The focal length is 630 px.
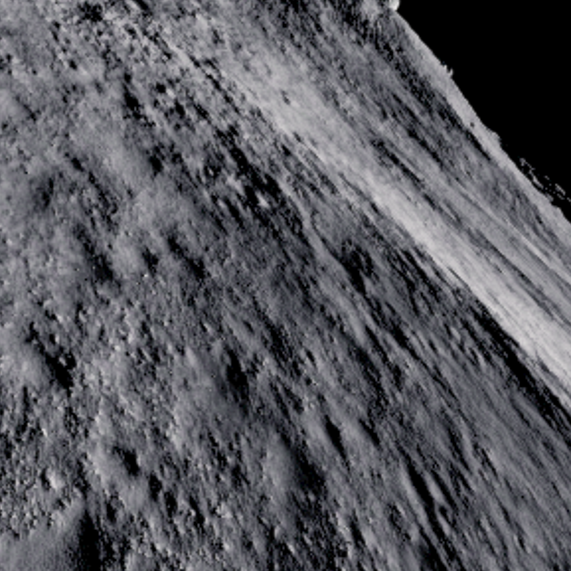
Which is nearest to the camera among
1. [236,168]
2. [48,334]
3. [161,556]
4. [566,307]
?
[161,556]

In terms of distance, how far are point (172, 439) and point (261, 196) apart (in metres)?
9.26

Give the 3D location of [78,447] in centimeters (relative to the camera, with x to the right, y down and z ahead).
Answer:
(-229, 178, 671)

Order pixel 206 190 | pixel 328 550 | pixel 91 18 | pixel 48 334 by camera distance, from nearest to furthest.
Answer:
pixel 48 334
pixel 328 550
pixel 206 190
pixel 91 18

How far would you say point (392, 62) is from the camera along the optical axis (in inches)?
2953

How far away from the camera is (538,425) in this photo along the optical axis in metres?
16.8

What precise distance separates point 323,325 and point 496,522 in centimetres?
468

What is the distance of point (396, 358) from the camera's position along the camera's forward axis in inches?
551

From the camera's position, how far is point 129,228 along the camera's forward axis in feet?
34.3

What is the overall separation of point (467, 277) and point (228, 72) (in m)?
13.1

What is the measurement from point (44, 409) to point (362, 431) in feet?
19.3

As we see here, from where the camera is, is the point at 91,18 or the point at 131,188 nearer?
the point at 131,188

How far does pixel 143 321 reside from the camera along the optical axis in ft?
29.5

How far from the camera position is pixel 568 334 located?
32.5 m

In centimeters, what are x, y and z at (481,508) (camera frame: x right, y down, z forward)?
(342, 399, 1177)

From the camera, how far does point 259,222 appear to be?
1457cm

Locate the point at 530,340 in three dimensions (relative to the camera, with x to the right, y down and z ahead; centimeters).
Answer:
(862, 199, 2391)

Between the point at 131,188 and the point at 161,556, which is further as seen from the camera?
the point at 131,188

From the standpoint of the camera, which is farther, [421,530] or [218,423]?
[421,530]

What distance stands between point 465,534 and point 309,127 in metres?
22.9

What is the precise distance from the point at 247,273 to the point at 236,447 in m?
4.40

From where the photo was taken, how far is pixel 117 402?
7567mm

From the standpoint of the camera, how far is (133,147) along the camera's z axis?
42.0 feet
